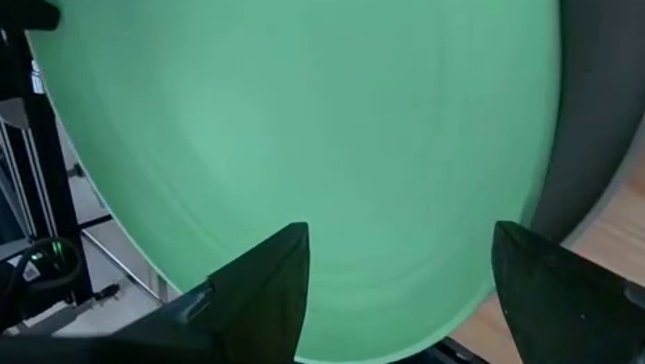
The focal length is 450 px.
If I'm looking through this camera, how far away is the point at (x=286, y=3)?
Options: 95 cm | 18 cm | 54 cm | 31 cm
18 cm
What depth does the camera see the grey plate at pixel (x=616, y=96) at?
Options: 6 cm | 12 cm
12 cm
Which of the point at (x=412, y=118) and the point at (x=598, y=289) is at the front, depth-wise?
Options: the point at (x=598, y=289) | the point at (x=412, y=118)
the point at (x=598, y=289)
depth of the point at (x=276, y=324)
Options: 5 cm | 8 cm
8 cm
Please report the distance between the lens and the point at (x=289, y=171).
Options: 45 cm | 21 cm
21 cm
From the camera, how far is the point at (x=592, y=259)?
Options: 2 cm | 15 cm | 4 cm | 8 cm
15 cm
How far from the camera would you say the point at (x=161, y=197) is?
Options: 52 cm | 24 cm
24 cm
In three-dimensional space, how far apart are the point at (x=289, y=171) and the grey plate at pixel (x=616, y=96)?
Options: 21 cm | 8 cm | 5 cm | 13 cm
13 cm
